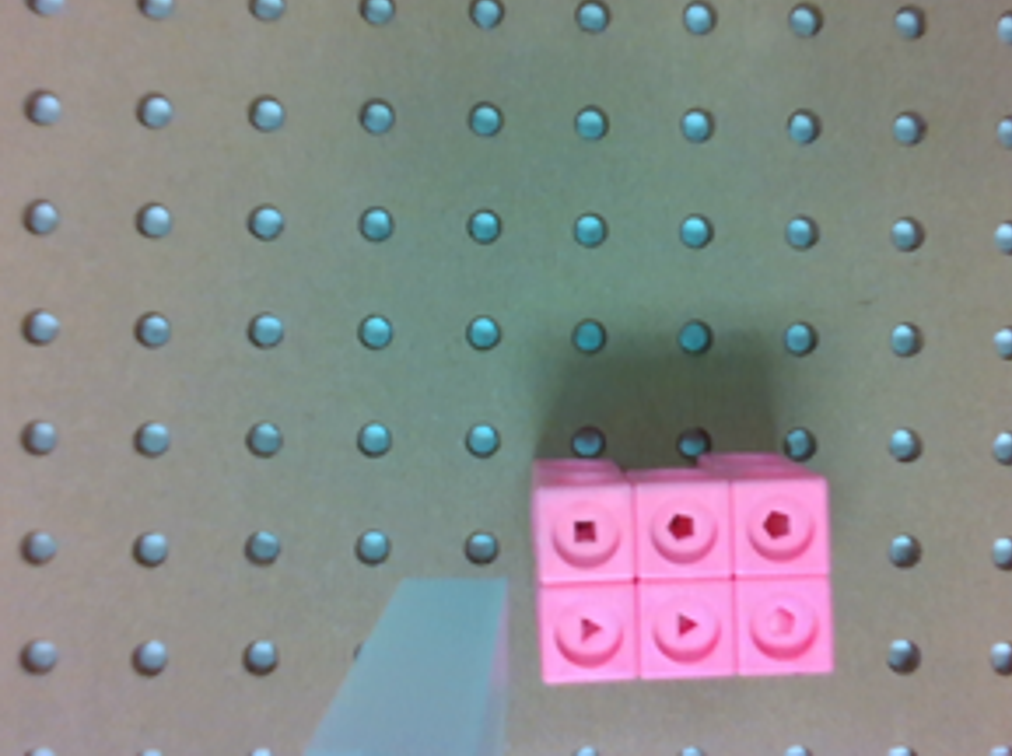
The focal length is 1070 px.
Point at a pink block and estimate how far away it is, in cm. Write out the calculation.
Position in the image: (586, 624)
Opposite edges: (541, 633), (635, 633)
Apparent size = 635 - 541 = 94 px
Physical size: about 1.9 cm
Depth = focal length * physical size / apparent size = 1070 * 1.9 / 94 = 21.6 cm
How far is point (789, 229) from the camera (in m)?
0.259
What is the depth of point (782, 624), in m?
0.220
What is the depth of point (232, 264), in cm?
25.1
